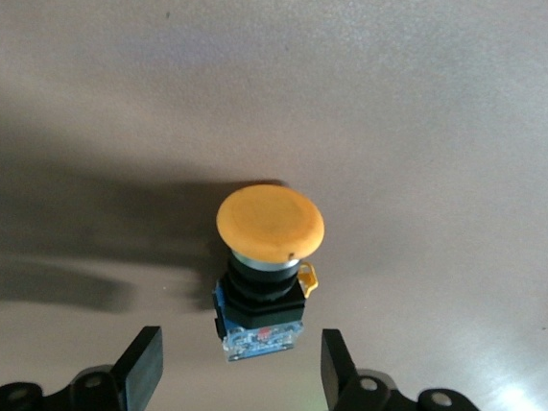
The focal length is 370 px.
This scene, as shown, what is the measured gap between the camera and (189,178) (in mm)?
133

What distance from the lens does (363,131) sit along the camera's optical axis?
0.143m

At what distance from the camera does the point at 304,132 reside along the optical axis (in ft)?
0.446

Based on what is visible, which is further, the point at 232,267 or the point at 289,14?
the point at 232,267

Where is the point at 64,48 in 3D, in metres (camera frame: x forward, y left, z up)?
(0.098, 0.055, 0.042)

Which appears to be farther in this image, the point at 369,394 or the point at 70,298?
the point at 70,298

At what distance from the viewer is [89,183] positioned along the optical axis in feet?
0.404

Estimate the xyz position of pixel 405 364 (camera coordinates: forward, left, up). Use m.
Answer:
(0.299, -0.107, -0.129)

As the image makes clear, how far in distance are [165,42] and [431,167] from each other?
0.121 metres

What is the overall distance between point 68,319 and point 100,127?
3.74 inches

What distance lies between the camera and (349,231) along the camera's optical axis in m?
0.178

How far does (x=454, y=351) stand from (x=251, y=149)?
280 mm

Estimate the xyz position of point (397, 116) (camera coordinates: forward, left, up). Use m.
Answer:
(0.144, -0.047, 0.034)

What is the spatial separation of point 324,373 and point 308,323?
0.070 metres

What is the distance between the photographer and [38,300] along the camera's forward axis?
14.7cm

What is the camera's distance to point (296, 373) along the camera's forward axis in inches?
9.99

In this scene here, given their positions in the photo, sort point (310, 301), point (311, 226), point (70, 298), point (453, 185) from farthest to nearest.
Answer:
point (310, 301) → point (453, 185) → point (70, 298) → point (311, 226)

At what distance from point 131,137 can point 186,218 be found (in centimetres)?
3.9

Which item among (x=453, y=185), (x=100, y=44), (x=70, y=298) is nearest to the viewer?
(x=100, y=44)

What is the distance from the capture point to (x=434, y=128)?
0.153 metres

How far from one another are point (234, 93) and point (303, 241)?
5.3 centimetres

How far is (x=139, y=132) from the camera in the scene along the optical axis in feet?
0.386

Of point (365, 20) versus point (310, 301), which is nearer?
point (365, 20)
